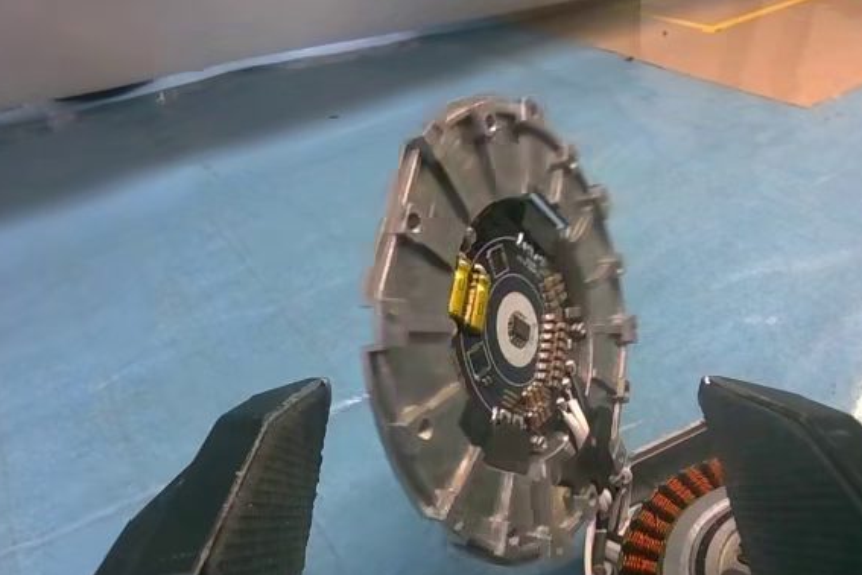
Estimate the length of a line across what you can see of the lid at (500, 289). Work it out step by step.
Actual size ≈ 10.0 cm
Endpoints: (495, 560), (505, 101)
Size in pixels = √((505 − 495)² + (560 − 101)²) = 459 px
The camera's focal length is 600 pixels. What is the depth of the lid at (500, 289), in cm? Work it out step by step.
Distance from the camera = focal length × actual size / size in pixels = 600 × 10.0 / 459 = 13.1 cm
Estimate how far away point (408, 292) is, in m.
0.114
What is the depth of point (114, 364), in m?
0.243
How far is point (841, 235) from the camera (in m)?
0.287
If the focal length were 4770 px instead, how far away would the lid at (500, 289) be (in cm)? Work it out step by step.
Distance from the camera = focal length × actual size / size in pixels = 4770 × 10.0 / 459 = 103.9 cm
